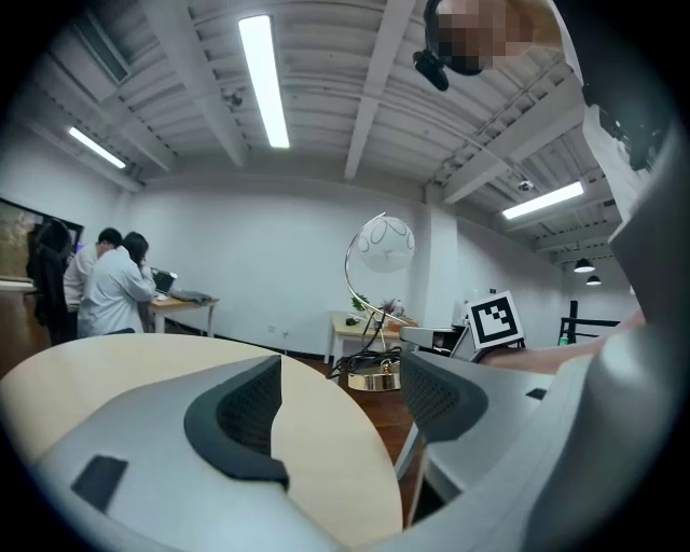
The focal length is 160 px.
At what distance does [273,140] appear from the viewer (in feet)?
4.179

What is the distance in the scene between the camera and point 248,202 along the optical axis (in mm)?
2162

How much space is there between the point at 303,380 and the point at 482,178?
2.770 meters

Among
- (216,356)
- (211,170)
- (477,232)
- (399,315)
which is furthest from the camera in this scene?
(477,232)

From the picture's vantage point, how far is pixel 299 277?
2235 mm

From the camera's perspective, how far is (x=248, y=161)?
82.04 inches

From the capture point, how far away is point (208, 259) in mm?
2048

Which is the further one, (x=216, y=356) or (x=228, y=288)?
(x=228, y=288)

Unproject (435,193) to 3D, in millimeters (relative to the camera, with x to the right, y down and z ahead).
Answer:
(1569, -1369, 2388)

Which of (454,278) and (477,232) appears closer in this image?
(454,278)

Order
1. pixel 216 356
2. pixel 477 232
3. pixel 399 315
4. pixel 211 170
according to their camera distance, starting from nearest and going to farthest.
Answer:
pixel 216 356
pixel 399 315
pixel 211 170
pixel 477 232

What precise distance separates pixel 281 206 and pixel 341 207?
2.906 feet

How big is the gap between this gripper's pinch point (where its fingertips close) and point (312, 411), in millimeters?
420

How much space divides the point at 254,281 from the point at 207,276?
79.7cm

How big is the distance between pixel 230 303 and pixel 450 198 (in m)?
3.758

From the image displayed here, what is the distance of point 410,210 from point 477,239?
1.697 metres

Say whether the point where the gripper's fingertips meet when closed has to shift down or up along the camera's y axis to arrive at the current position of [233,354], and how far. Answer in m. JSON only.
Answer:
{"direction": "down", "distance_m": 0.285}

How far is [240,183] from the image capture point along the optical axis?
215.0 centimetres

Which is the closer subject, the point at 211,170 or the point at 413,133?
the point at 413,133

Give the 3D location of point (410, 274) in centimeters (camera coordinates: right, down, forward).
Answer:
(107.7, 0.7, 248.3)

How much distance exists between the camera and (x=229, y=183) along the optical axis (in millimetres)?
2122

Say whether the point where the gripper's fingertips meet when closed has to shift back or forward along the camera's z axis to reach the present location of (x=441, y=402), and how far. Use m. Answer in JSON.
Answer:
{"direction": "back", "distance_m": 0.054}

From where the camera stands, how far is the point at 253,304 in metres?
2.131

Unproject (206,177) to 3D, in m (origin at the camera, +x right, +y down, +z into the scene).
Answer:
(-2.334, -1.662, 2.063)

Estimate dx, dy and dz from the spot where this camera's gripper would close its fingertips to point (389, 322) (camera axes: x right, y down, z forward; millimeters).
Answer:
(457, 430, 1425)

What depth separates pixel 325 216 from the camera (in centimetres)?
231.7

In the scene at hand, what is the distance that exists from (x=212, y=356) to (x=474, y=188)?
3.145 metres
